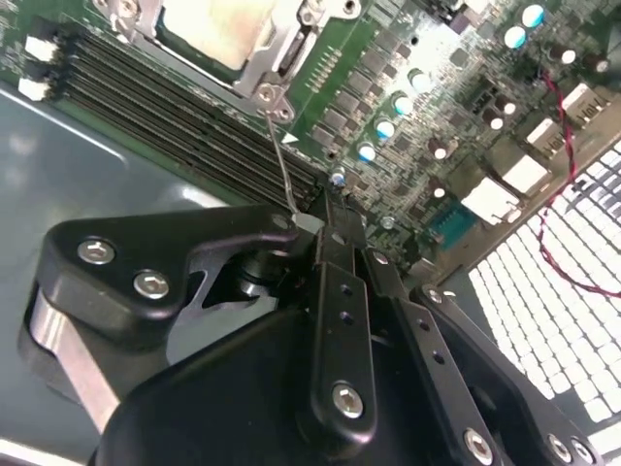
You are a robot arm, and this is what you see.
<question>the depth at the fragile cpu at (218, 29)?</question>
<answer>16.6 cm</answer>
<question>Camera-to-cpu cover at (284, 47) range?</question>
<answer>17.0 cm</answer>
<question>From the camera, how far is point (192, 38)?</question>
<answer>16.8 cm</answer>
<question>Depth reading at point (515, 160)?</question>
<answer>17.2 cm</answer>
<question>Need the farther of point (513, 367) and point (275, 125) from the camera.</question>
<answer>point (275, 125)</answer>
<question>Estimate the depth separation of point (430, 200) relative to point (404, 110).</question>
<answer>3.4 cm</answer>
